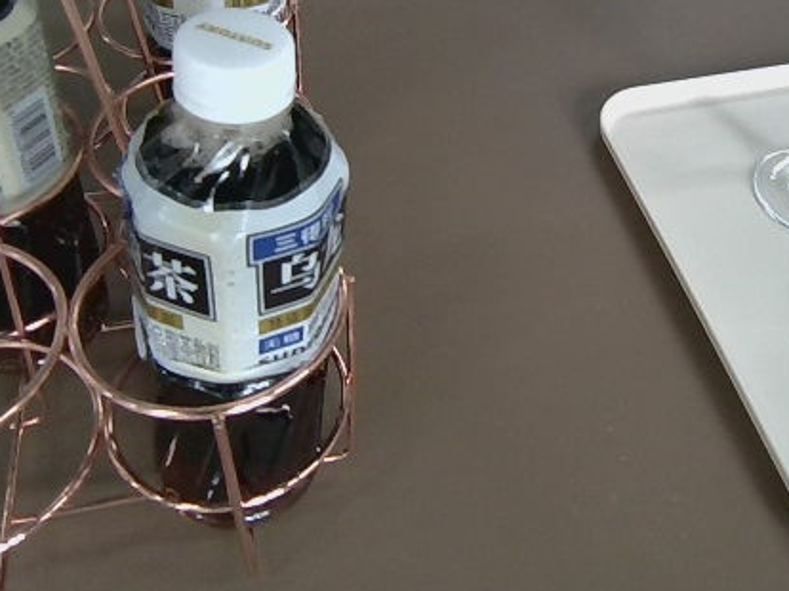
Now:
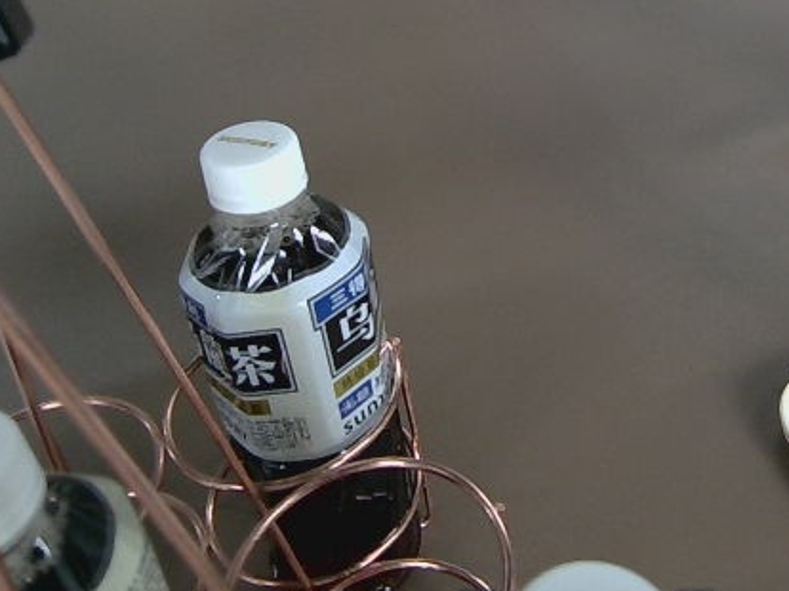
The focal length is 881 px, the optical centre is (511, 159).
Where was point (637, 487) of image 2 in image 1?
[478, 151]
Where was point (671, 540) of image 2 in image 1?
[494, 187]
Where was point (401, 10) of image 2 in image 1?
out of view
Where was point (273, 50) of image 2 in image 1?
out of view
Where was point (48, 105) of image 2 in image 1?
out of view
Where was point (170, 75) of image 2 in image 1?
out of view
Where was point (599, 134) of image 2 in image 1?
out of view
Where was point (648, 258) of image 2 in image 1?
out of view
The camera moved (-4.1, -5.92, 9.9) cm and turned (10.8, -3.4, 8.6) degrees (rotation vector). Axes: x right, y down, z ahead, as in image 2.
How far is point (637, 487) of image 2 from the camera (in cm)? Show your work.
Same point in image 1: (478, 151)
Lens distortion: small
With the camera's turn undone = (478, 151) rotated by (-10.8, 3.4, -8.6) degrees = (542, 319)
Parallax in y = 319 - 487 = -168 px
Pixels from centre = 319 - 159 = 160 px
Depth = (focal length * move down - pixels from centre * move ahead) / parallax = (881 * (-5.92) - 160 * 9.9) / (-168) = (-5215.52 - 1584) / (-168) = -6799.52 / (-168) = 40.5 cm
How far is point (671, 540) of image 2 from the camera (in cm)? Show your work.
Same point in image 1: (494, 187)
Lens distortion: small
With the camera's turn undone = (494, 187) rotated by (-10.8, 3.4, -8.6) degrees = (564, 354)
Parallax in y = 354 - 540 = -186 px
Pixels from centre = 354 - 159 = 195 px
Depth = (focal length * move down - pixels from centre * move ahead) / parallax = (881 * (-5.92) - 195 * 9.9) / (-186) = (-5215.52 - 1930.5) / (-186) = -7146.02 / (-186) = 38.4 cm
